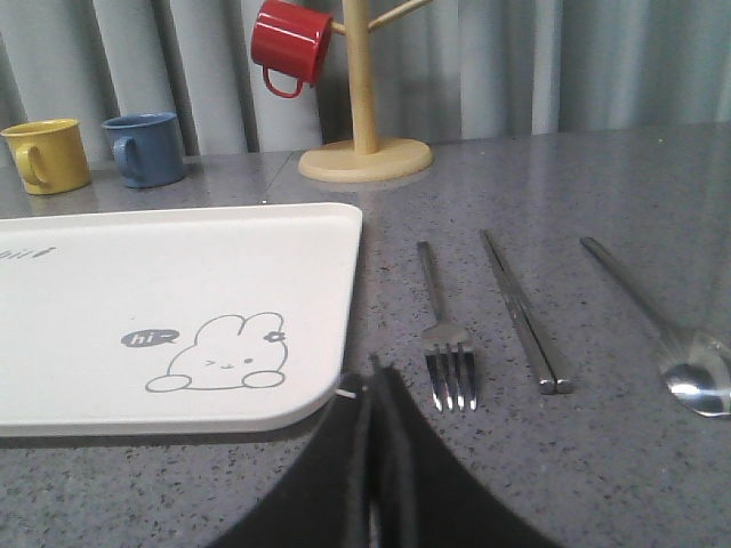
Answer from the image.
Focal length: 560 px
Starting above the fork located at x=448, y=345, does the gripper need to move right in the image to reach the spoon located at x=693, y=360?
yes
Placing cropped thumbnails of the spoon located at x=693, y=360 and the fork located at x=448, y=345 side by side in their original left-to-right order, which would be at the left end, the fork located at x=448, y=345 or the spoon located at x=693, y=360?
the fork
